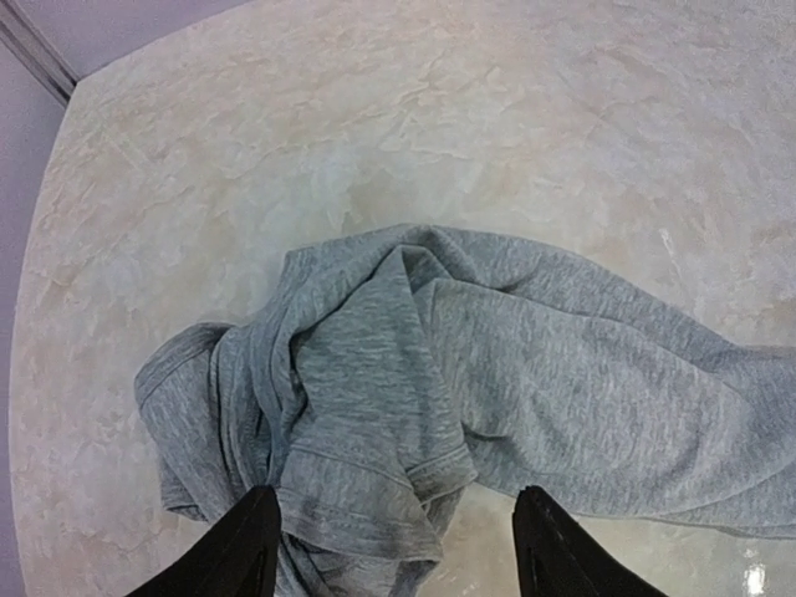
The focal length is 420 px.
Along the gripper's pointing direction, would the grey cloth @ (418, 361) lie beyond a 100mm advance? Format: JSON
Answer:
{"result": false}
How far should you strafe to line up with the grey cloth (millimeters)? A rough figure will do. Format: JSON Count left as positive.
Answer:
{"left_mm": -8}
